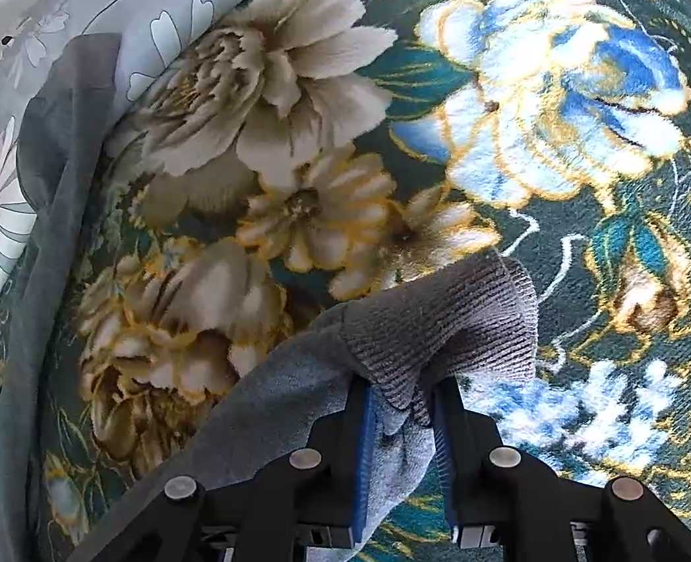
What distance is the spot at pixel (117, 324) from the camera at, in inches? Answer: about 11 in
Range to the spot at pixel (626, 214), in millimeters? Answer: about 174 mm
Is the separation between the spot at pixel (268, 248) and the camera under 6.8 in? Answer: no
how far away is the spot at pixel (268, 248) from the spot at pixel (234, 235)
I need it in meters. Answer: about 0.03 m
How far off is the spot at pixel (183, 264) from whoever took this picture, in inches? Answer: about 10 in
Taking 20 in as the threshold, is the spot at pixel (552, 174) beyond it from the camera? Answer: no
